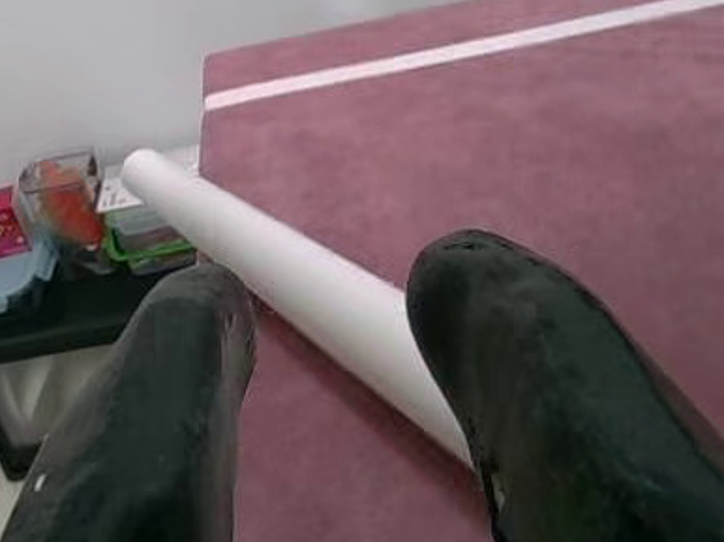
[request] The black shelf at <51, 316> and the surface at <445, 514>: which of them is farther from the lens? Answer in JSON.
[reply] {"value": "black shelf at <51, 316>"}
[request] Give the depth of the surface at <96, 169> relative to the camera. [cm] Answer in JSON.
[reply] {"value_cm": 93.0}
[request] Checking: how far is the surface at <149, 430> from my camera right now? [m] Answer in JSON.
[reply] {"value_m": 0.063}
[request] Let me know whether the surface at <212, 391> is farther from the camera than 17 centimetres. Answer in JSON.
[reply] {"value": false}
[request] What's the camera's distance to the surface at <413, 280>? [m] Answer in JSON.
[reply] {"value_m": 0.102}
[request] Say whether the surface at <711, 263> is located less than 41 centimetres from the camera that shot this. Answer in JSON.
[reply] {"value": true}
